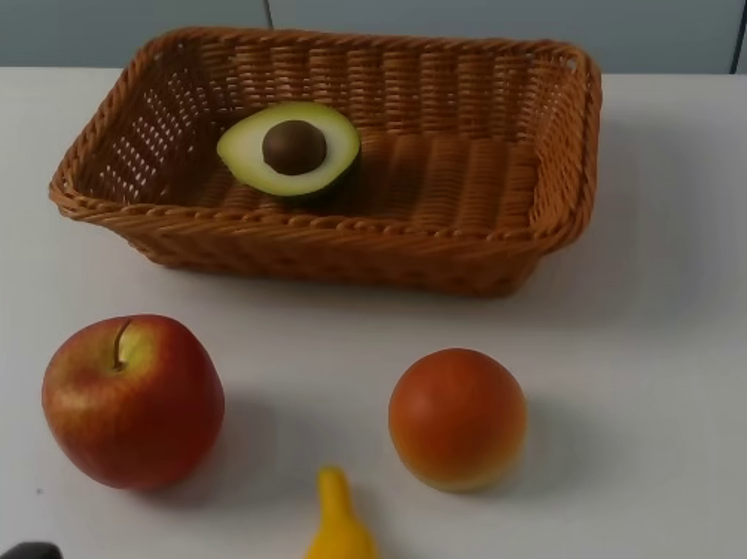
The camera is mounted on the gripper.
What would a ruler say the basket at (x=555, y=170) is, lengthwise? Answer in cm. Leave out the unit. 30.1
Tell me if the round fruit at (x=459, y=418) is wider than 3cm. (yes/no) yes
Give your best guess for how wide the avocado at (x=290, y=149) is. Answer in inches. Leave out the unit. 3.2
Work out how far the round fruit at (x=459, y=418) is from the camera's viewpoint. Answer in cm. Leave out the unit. 40.3
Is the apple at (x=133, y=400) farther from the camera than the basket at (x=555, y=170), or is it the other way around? basket
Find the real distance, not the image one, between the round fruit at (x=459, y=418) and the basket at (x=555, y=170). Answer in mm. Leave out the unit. 209
